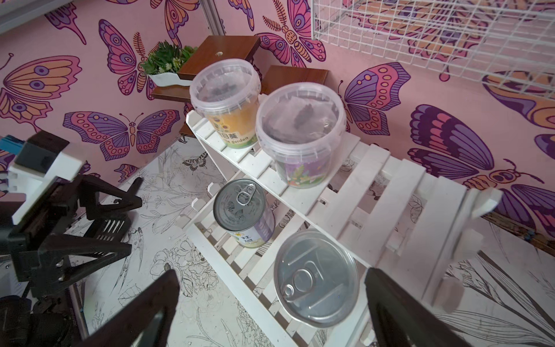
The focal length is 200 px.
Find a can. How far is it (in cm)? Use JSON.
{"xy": [243, 214], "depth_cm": 25.9}
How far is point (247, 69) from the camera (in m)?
0.194
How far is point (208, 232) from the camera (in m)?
0.340
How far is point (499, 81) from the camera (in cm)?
28.9
